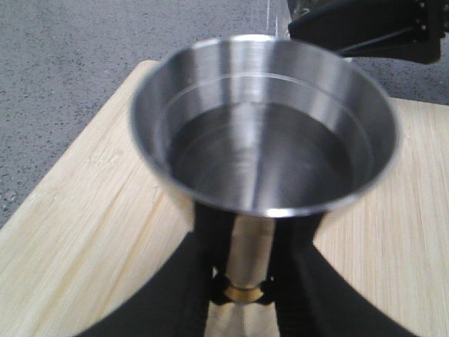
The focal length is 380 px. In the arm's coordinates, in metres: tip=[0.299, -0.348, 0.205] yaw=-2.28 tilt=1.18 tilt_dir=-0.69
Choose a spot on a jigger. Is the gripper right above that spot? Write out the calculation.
Jigger: at (260, 128)
Going straight down, the gripper lands at: (245, 244)
Gap right in the picture ≈ 0.004 m
Gap up in the picture ≈ 0.003 m
Picture right, in the arm's axes = (cos(yaw), sin(yaw)) = (cos(-2.28), sin(-2.28)) = (-0.651, -0.759)
Picture up, in the arm's axes = (-sin(yaw), cos(yaw)) = (0.759, -0.651)
Move = gap right × picture right + gap up × picture up = 0.004 × (-0.651, -0.759) + 0.003 × (0.759, -0.651) = (0.000, -0.005) m
Goal = tip + move = (0.299, -0.348) + (0.000, -0.005) = (0.299, -0.353) m
Distance to move = √(0.000² + (-0.005)²) = 0.005 m
Lined up (within 0.02 m)? 0.005 < 0.02, so yes
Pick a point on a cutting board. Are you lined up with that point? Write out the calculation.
Cutting board: at (100, 224)
Going straight down, the gripper lands at: (245, 244)
Gap right in the picture ≈ -0.077 m
Gap up in the picture ≈ 0.053 m
Picture right, in the arm's axes = (cos(yaw), sin(yaw)) = (cos(-2.28), sin(-2.28)) = (-0.651, -0.759)
Picture up, in the arm's axes = (-sin(yaw), cos(yaw)) = (0.759, -0.651)
Move = gap right × picture right + gap up × picture up = -0.077 × (-0.651, -0.759) + 0.053 × (0.759, -0.651) = (0.090, 0.024) m
Goal = tip + move = (0.299, -0.348) + (0.090, 0.024) = (0.389, -0.324) m
Distance to move = √(0.090² + 0.024²) = 0.093 m
Lined up (within 0.02 m)? 0.093 ≥ 0.02, so no
